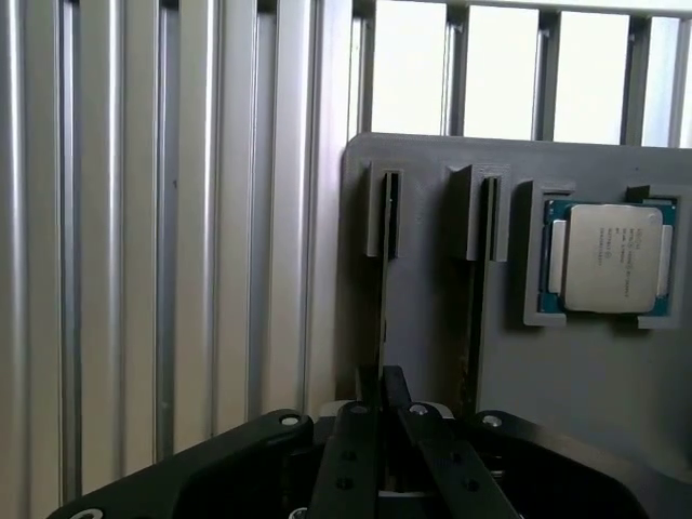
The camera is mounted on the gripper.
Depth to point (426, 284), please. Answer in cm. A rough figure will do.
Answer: 18 centimetres
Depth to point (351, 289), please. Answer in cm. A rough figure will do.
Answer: 18 centimetres
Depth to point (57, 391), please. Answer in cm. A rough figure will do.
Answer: 18 centimetres
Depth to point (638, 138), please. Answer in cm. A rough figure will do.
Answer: 19 centimetres
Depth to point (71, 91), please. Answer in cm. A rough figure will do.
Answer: 18 centimetres
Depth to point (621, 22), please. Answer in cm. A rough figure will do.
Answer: 18 centimetres
